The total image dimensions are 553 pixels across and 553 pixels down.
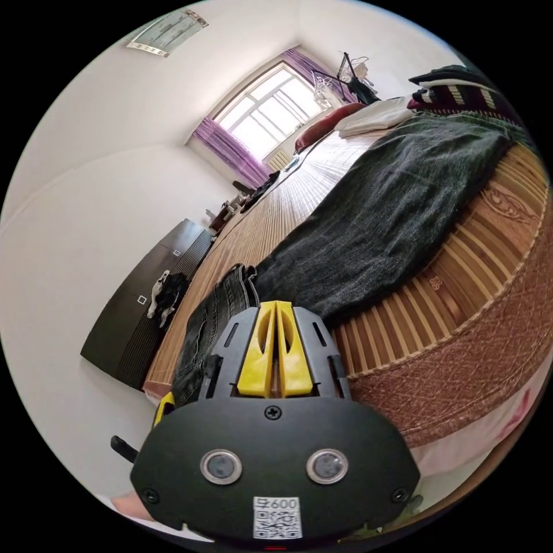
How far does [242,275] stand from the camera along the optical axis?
1.347 feet

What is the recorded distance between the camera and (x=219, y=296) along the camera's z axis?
0.45 meters

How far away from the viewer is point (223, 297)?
42.6 cm
